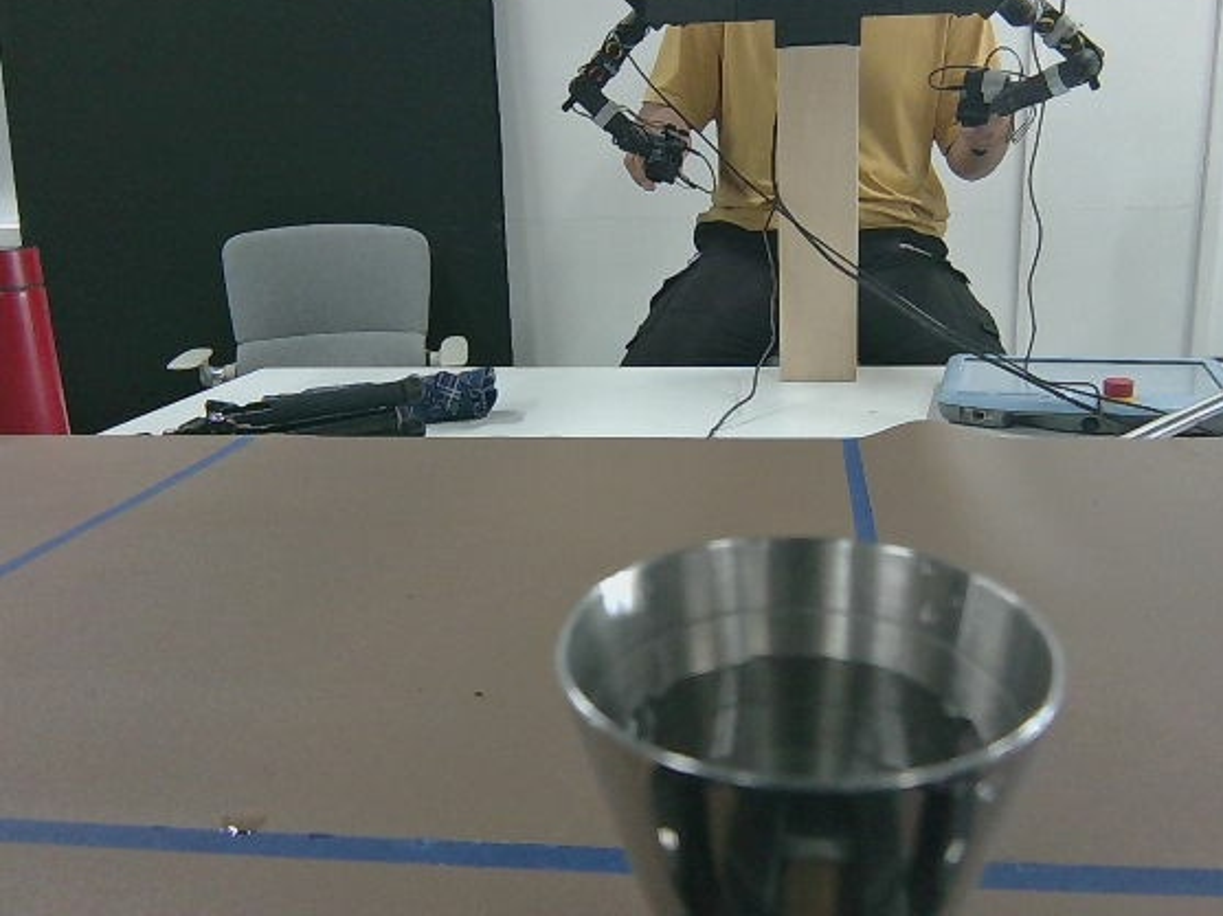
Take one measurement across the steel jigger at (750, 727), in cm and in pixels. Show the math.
Actual size: about 8.8 cm
Opposite edges: (580, 727), (1046, 727)
Apparent size = 1046 - 580 = 466 px
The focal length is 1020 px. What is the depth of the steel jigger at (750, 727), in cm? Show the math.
Distance = focal length * actual size / apparent size = 1020 * 8.8 / 466 = 19.3 cm
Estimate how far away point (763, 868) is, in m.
0.181
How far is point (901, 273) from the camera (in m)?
1.566
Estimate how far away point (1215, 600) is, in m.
0.415
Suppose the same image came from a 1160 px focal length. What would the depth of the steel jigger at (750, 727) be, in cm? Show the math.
Distance = focal length * actual size / apparent size = 1160 * 8.8 / 466 = 21.9 cm
